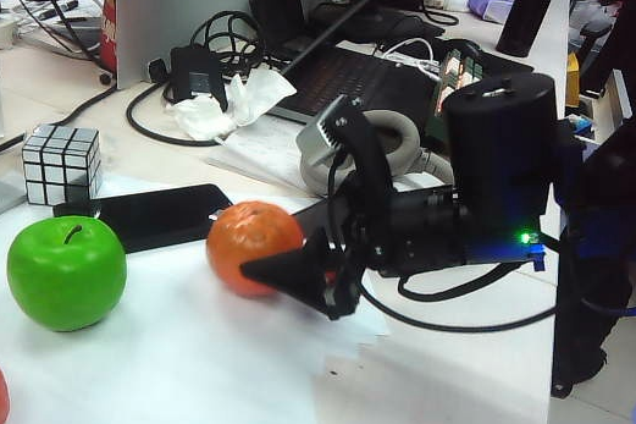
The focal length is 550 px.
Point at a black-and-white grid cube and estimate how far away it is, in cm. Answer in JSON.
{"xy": [61, 164], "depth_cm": 50.8}
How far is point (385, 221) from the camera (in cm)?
37.2
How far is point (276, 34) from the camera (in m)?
1.038
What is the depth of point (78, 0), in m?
1.020
